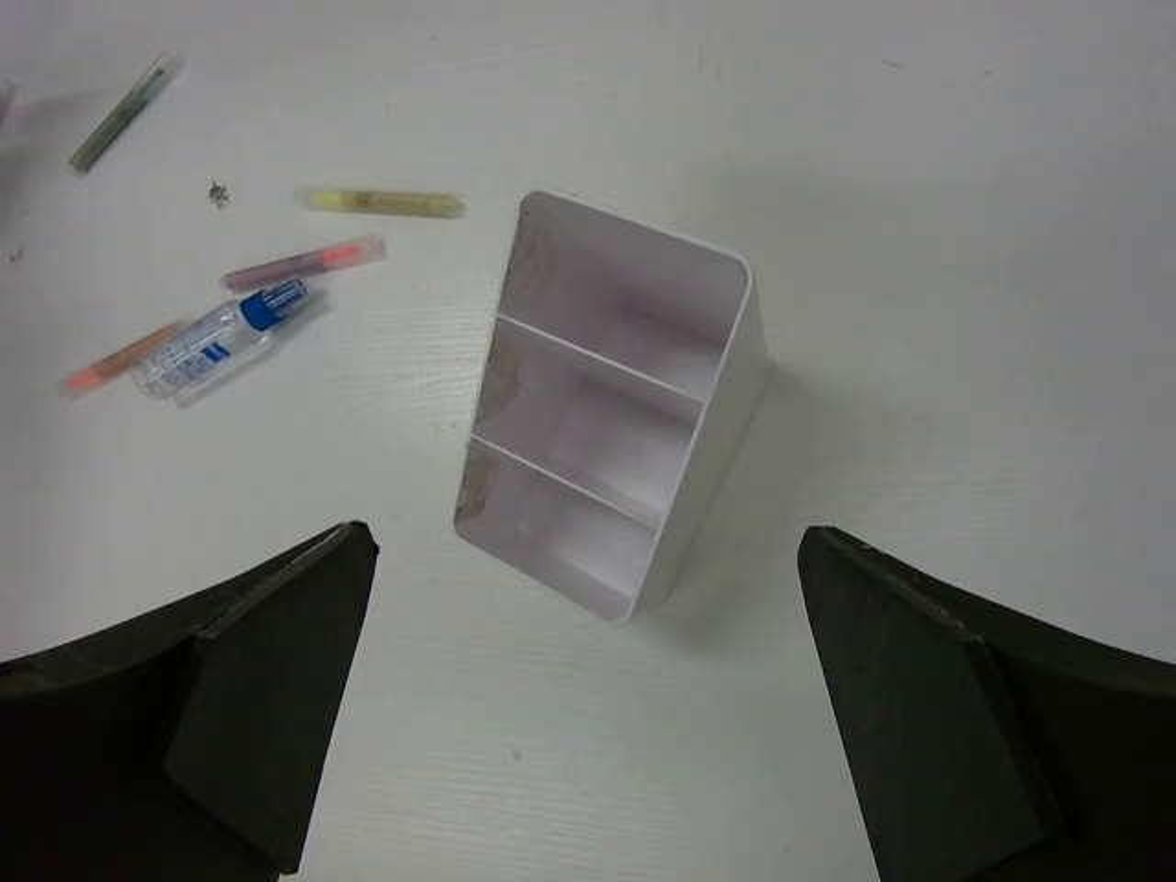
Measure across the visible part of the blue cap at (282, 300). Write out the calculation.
Actual size ≈ 4.1 cm
Edges: (246, 319), (305, 289)
Size in pixels = √((305 - 246)² + (319 - 289)²) = 66 px
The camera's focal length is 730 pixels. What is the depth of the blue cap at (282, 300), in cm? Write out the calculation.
Distance = focal length × actual size / size in pixels = 730 × 4.1 / 66 = 45.3 cm
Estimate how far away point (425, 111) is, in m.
0.453
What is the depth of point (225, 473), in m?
0.464
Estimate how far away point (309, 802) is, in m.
0.119
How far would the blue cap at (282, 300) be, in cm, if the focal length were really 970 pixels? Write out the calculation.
Distance = focal length × actual size / size in pixels = 970 × 4.1 / 66 = 60.3 cm
